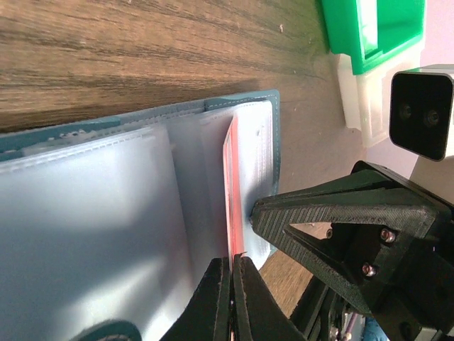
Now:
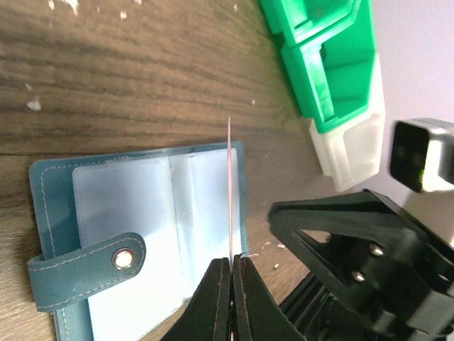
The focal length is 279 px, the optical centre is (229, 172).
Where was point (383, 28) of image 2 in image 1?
out of view
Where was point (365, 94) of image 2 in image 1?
[420, 17]
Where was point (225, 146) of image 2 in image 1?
[254, 99]
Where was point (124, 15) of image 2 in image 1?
out of view
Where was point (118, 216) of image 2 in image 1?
[74, 263]
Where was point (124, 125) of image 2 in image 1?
[68, 61]
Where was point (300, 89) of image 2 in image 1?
[336, 11]
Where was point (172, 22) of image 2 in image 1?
out of view
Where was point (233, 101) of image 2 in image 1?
[257, 23]
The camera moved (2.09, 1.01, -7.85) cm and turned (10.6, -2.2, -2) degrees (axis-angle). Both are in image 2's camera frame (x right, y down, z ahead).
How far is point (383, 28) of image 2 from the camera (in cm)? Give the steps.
Same point in image 1: out of view, so can't triangulate
Estimated depth ≈ 62.5 cm
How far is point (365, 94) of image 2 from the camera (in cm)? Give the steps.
Same point in image 1: (420, 17)
Lens distortion: small
Without the rotation = (420, 17) rotated by (-10.6, 2.2, 2) degrees = (425, 82)
Disparity in x = 425 − 365 = 60 px
Pixels from centre = 425 − 229 = 196 px
Depth = (focal length × move right − pixels from centre × move ahead) ÷ disparity = (279 × 2.09 − 196 × (-7.85)) ÷ 60 = (583.11 − (-1538.6)) ÷ 60 = 2121.71 ÷ 60 = 35.4 cm
